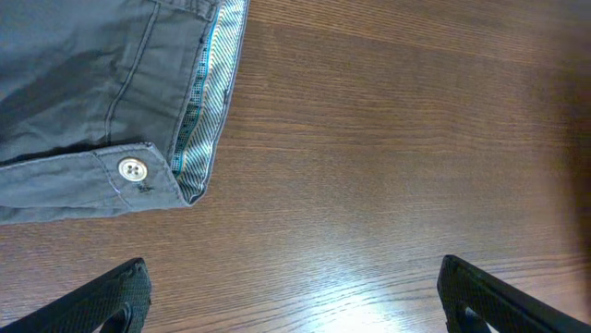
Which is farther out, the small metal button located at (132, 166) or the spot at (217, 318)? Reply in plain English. The spot at (217, 318) lies farther out.
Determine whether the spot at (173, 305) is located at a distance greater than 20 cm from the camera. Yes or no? Yes
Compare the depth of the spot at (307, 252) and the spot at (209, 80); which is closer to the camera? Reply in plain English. Looks like the spot at (209, 80).
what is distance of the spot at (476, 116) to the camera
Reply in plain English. 33.5 cm from the camera.
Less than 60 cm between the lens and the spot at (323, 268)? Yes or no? Yes
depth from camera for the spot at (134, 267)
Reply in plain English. Estimated at 8.7 cm.
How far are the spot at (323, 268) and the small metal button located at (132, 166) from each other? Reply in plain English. Close to 19.1 cm.
